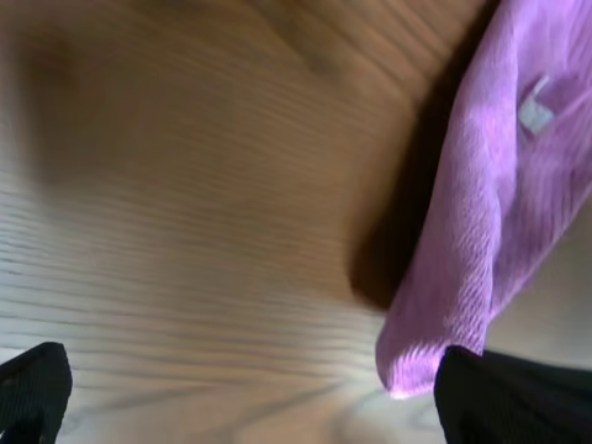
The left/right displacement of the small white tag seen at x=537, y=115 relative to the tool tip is 20.3 cm to the right.
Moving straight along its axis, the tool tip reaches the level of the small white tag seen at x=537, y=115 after 21.4 cm.
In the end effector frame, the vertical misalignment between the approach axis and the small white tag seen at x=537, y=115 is 1.7 cm up.
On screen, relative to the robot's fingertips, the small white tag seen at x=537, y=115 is higher.
